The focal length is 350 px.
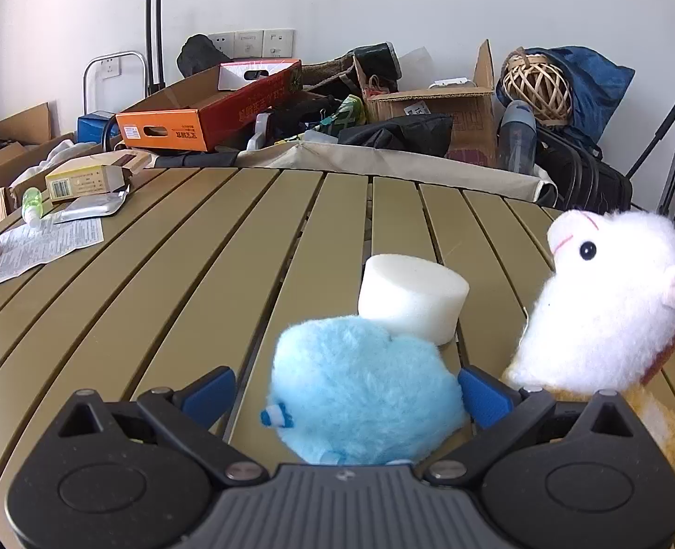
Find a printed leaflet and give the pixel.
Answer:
[42,247]

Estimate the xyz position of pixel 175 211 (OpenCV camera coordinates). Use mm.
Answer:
(-172, -67, 338)

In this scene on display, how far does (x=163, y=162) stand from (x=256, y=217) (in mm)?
313

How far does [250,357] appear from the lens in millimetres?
189

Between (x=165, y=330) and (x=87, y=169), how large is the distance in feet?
1.039

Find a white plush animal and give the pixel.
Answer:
(615,308)

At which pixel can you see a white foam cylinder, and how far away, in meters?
(413, 299), 0.171 meters

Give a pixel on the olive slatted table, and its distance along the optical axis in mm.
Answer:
[163,275], 243 mm

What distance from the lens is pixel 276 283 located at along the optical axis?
0.245 metres

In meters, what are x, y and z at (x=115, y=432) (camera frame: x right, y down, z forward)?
(-0.053, 0.037, 0.063)

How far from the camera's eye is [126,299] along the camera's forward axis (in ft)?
0.709

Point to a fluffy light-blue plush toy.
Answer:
(364, 392)

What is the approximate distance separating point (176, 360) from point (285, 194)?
247 millimetres

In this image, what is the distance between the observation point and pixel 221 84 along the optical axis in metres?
0.732

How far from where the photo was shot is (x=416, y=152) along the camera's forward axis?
18.50 inches

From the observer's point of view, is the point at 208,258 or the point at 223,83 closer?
the point at 208,258

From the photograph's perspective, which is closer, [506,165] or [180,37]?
[506,165]

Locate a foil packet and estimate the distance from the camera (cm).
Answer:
[93, 207], 32.2 cm

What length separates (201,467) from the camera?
2.40 inches

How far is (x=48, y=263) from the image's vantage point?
248mm

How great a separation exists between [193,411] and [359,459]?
0.202ft

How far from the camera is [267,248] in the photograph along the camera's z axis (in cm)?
28.2

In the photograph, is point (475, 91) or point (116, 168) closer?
point (116, 168)
